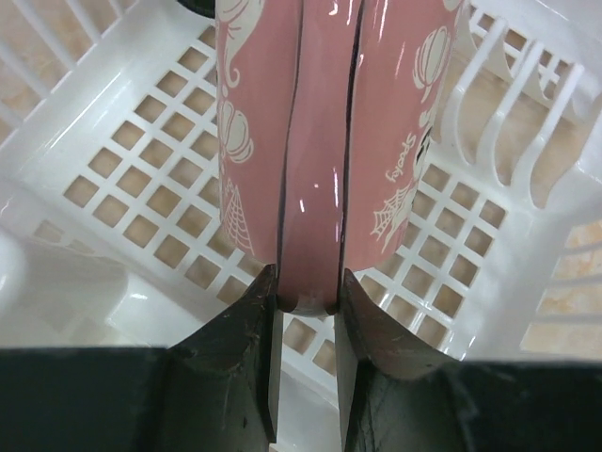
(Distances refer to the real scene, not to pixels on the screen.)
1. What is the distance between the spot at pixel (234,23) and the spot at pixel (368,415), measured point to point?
10.4 cm
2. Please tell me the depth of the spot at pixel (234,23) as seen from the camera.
11.4 cm
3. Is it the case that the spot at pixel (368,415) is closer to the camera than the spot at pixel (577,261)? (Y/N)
Y
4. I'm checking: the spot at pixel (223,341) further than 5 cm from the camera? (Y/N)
Y
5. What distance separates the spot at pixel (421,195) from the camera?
23.5 cm
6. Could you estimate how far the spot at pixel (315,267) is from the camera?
11.7 cm
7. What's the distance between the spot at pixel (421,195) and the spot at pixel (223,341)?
18.0 cm
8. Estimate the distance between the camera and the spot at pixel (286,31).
10.8 cm
